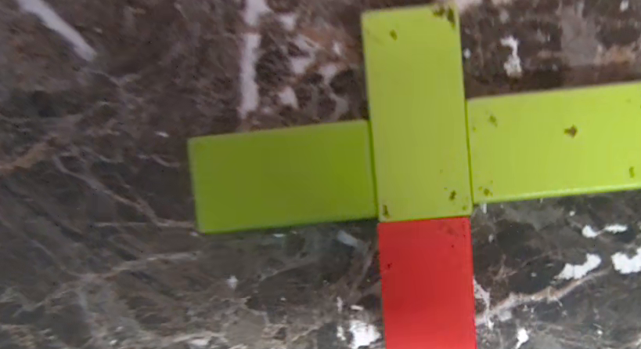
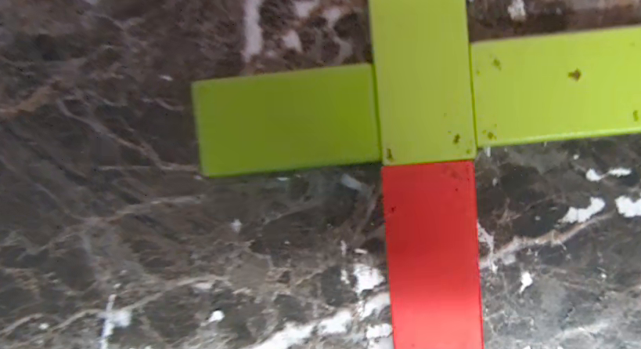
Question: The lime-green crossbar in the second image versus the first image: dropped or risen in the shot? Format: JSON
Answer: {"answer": "risen"}

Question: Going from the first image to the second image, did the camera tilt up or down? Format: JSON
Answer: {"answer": "down"}

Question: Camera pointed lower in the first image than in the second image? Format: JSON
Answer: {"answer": "no"}

